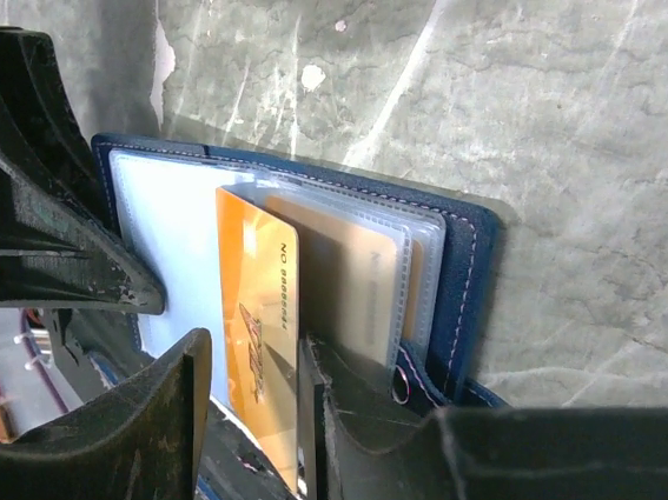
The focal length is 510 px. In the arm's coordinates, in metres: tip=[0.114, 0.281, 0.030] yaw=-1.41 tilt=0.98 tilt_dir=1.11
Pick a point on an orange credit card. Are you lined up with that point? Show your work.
Orange credit card: at (259, 255)
Spot straight below the gripper: (274, 336)
Offset right in the image ≈ -0.005 m
Offset up in the image ≈ 0.024 m
Image right, in the arm's axes = (cos(yaw), sin(yaw)) = (cos(-1.41), sin(-1.41)) = (0.160, -0.987)
Image up, in the arm's axes = (-sin(yaw), cos(yaw)) = (0.987, 0.160)
Move = offset right × image right + offset up × image up = -0.005 × (0.160, -0.987) + 0.024 × (0.987, 0.160) = (0.023, 0.009) m
New position = tip + move = (0.114, 0.281) + (0.023, 0.009) = (0.137, 0.290) m
Distance to move = √(0.023² + 0.009²) = 0.025 m
Lined up (within 0.02 m)? 0.025 ≥ 0.02, so no
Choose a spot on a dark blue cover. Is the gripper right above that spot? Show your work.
Dark blue cover: at (471, 220)
Spot straight below the gripper: (274, 336)
Offset right in the image ≈ 0.051 m
Offset up in the image ≈ 0.043 m
Image right, in the arm's axes = (cos(yaw), sin(yaw)) = (cos(-1.41), sin(-1.41)) = (0.160, -0.987)
Image up, in the arm's axes = (-sin(yaw), cos(yaw)) = (0.987, 0.160)
Move = offset right × image right + offset up × image up = 0.051 × (0.160, -0.987) + 0.043 × (0.987, 0.160) = (0.051, -0.043) m
New position = tip + move = (0.114, 0.281) + (0.051, -0.043) = (0.165, 0.238) m
Distance to move = √(0.051² + (-0.043)²) = 0.067 m
Lined up (within 0.02 m)? 0.067 ≥ 0.02, so no
